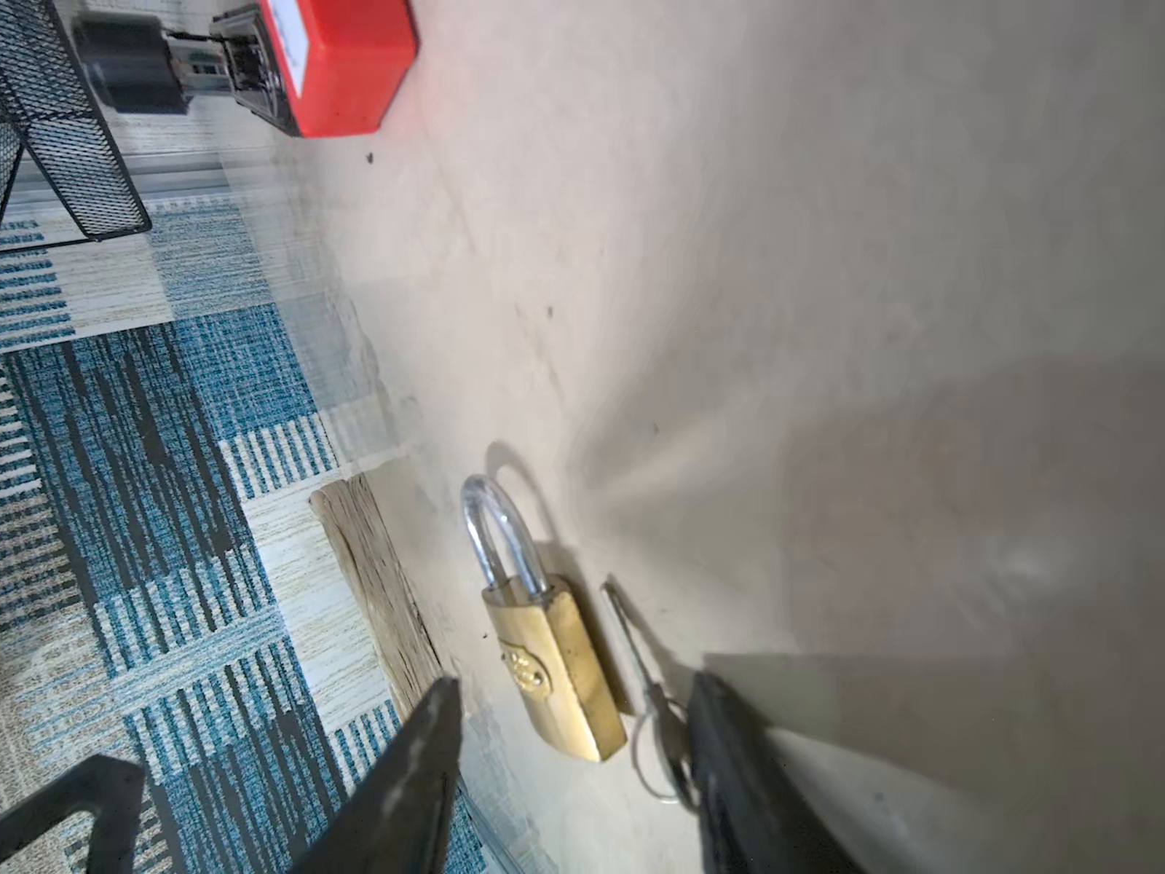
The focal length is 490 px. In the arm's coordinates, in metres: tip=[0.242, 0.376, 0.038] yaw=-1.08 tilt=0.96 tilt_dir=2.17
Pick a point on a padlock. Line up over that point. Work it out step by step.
Padlock: pixel (547, 647)
Spot straight below the gripper: (658, 647)
Gap right in the picture ≈ -0.021 m
Gap up in the picture ≈ -0.012 m
Picture right, in the arm's axes = (cos(yaw), sin(yaw)) = (cos(-1.08), sin(-1.08)) = (0.471, -0.882)
Picture up, in the arm's axes = (-sin(yaw), cos(yaw)) = (0.882, 0.471)
Move = gap right × picture right + gap up × picture up = -0.021 × (0.471, -0.882) + (-0.012) × (0.882, 0.471) = (-0.020, 0.013) m
New position = tip + move = (0.242, 0.376) + (-0.020, 0.013) = (0.222, 0.389) m
Distance to move = √((-0.020)² + 0.013²) = 0.024 m
Already lined up (within 0.02 m)? 0.024 ≥ 0.02, so no
